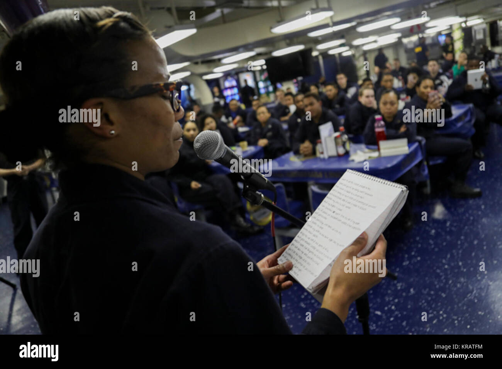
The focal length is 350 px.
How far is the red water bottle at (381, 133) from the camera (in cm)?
352.6
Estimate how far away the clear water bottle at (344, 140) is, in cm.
366.8
